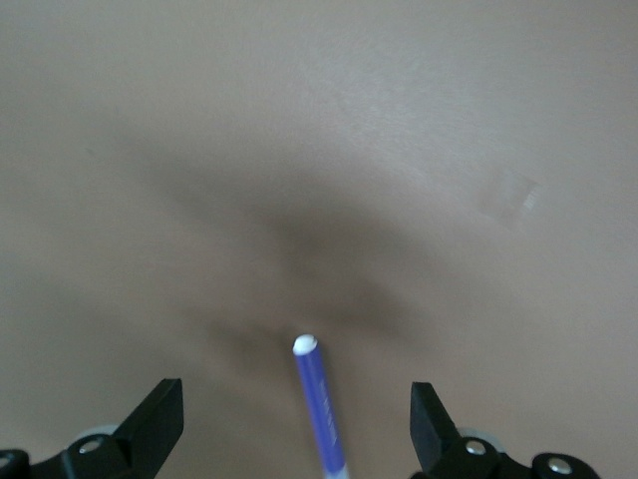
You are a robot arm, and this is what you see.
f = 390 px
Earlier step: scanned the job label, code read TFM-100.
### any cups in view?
No, no cups.

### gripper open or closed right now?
The gripper is open, with a wide gap between its fingers.

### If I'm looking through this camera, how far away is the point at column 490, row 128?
21.1 centimeters

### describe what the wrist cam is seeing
A blue-purple pen or marker with a white end sits near the bottom of the view, between two black gripper fingers. Behind it is a plain beige-grey surface with soft shadows. There's a faint, shiny, roughly square patch on the surface toward the right.

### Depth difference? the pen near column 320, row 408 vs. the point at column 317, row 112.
3.6 centimeters

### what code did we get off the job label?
The job label code was TFM-100.

